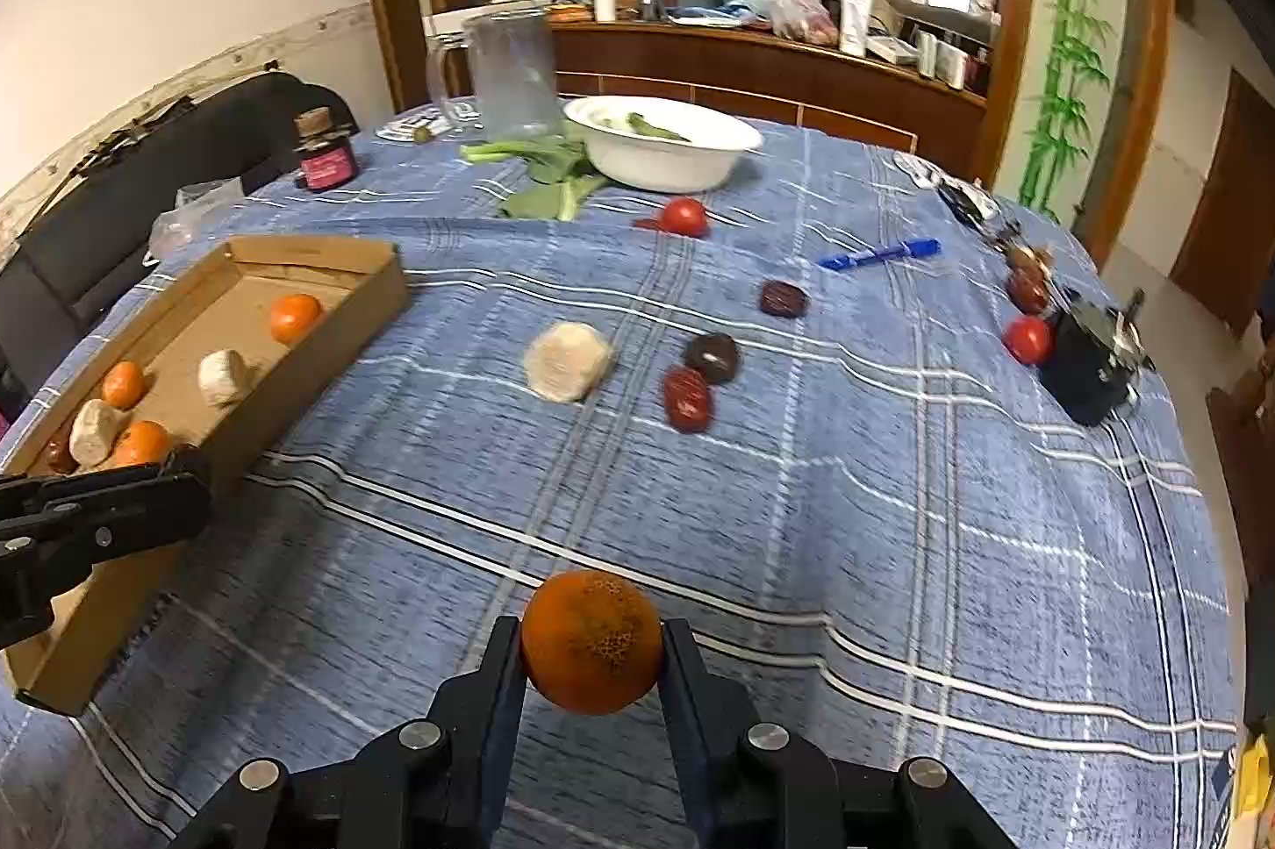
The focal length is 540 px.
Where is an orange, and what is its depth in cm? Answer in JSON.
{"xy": [591, 641], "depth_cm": 10.5}
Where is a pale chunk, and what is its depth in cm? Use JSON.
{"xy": [568, 360], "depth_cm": 22.3}
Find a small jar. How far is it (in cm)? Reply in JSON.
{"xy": [326, 150], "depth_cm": 41.5}
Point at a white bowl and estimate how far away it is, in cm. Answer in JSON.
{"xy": [664, 150], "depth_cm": 31.5}
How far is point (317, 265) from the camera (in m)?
0.305
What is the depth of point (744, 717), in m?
0.084
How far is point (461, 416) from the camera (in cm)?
23.8
